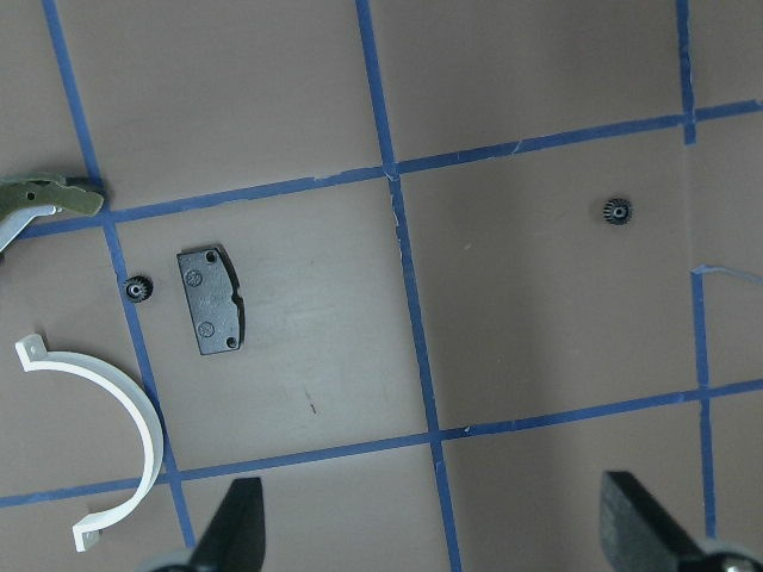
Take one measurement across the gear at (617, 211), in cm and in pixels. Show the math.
Real size: about 2.4 cm
Edges: (602, 211), (632, 211)
Size in the image = 632 - 602 = 30 px
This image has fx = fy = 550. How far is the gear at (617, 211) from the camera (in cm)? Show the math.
Depth = focal length * real size / size in the image = 550 * 2.4 / 30 = 44.0 cm
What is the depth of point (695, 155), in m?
0.448
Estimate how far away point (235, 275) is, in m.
0.466
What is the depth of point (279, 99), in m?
0.440
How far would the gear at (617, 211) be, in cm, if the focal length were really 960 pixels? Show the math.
Depth = focal length * real size / size in the image = 960 * 2.4 / 30 = 76.8 cm
